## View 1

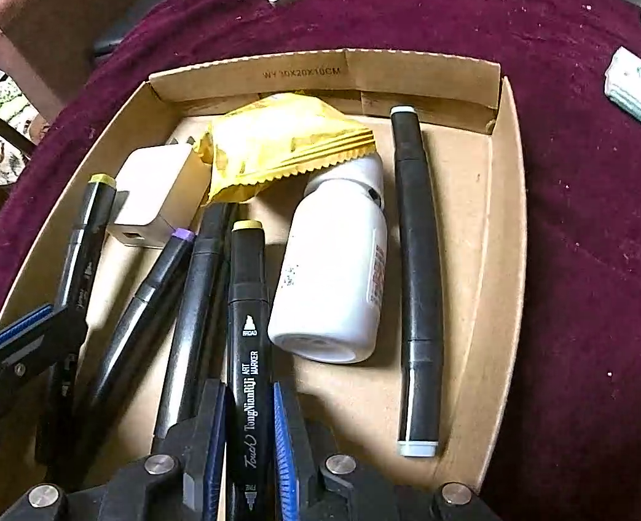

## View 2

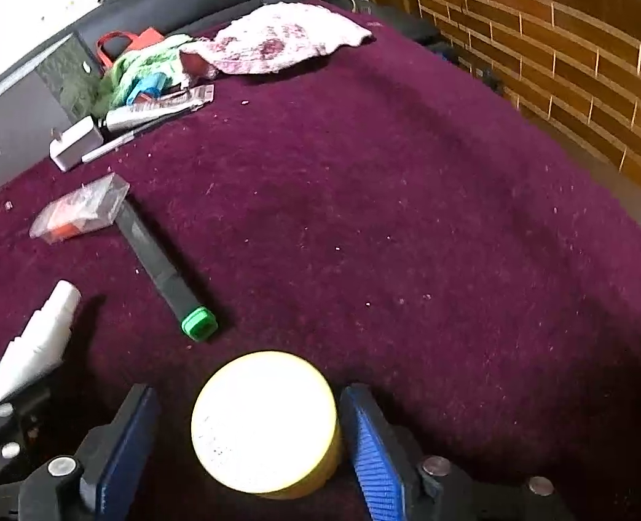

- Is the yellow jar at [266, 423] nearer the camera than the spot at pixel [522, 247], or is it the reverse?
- The yellow jar at [266, 423].
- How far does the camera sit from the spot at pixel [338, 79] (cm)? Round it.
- About 27 cm.
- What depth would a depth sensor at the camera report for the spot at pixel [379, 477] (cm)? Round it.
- About 8 cm.
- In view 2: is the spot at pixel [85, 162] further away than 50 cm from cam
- No.
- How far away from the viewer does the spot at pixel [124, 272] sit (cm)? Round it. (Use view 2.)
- About 18 cm.
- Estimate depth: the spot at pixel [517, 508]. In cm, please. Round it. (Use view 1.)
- About 9 cm.
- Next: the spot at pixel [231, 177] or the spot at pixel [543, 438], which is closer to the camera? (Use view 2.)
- The spot at pixel [543, 438].
